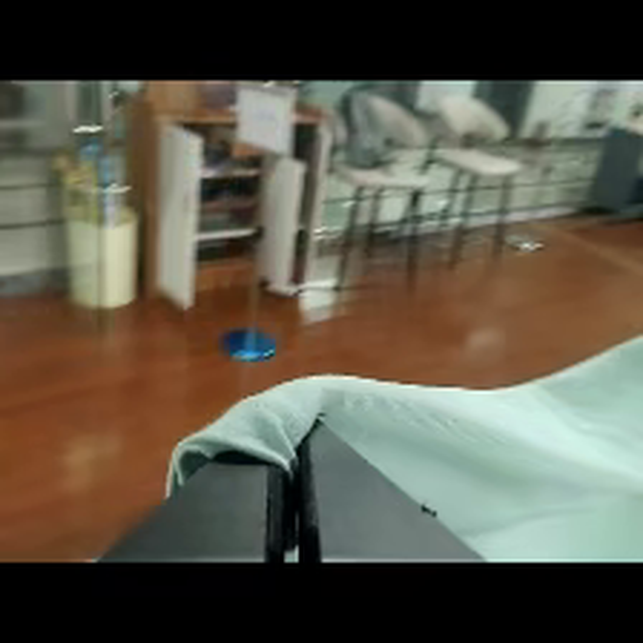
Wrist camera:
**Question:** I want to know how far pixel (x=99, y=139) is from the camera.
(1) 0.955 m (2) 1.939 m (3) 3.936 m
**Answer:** (3)

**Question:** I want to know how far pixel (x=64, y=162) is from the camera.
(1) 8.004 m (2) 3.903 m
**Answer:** (2)

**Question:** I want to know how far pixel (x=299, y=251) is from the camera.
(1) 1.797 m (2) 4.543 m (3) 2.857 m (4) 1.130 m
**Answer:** (2)

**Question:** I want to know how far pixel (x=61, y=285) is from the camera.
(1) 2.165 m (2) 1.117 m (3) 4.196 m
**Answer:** (3)

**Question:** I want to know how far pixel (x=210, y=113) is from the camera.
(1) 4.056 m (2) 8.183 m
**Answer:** (1)

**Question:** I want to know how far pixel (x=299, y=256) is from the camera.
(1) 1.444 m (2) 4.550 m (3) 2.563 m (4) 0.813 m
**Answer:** (2)

